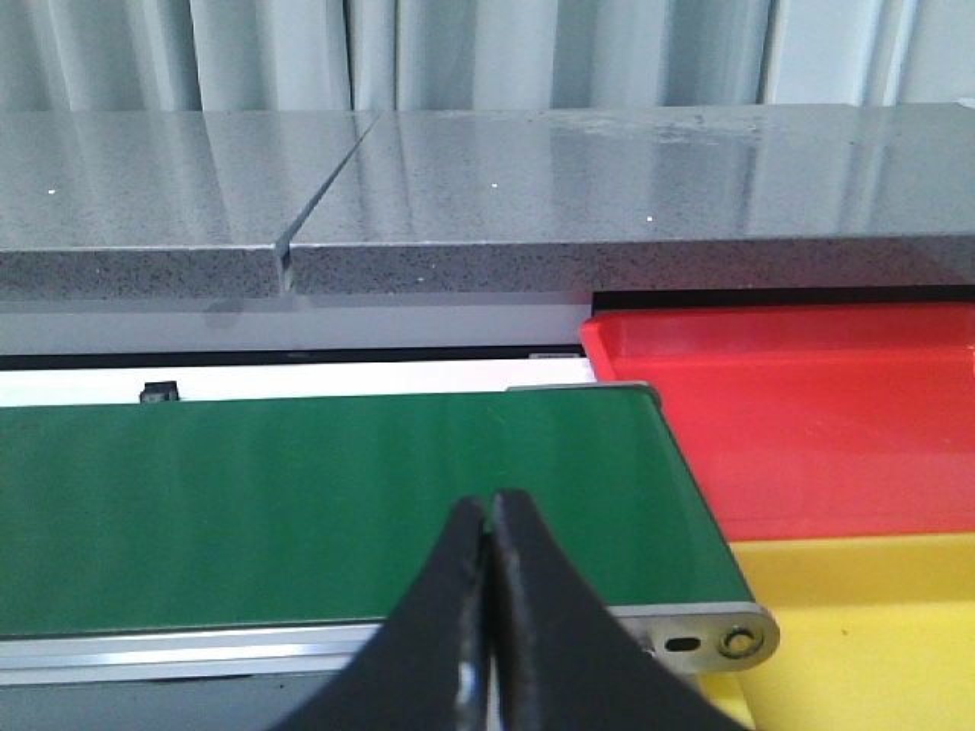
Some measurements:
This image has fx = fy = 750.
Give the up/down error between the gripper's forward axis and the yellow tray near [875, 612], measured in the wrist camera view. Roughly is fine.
Shift 16 cm down to line up.
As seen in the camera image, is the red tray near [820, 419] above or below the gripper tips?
The red tray near [820, 419] appears above the gripper tips in the camera image.
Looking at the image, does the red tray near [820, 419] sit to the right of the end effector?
Yep.
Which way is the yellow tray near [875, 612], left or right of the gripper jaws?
From what I can see, right.
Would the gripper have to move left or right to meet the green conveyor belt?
Left!
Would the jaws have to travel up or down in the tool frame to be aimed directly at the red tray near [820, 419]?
It's down in the gripper's frame.
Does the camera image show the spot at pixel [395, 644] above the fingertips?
Nope.
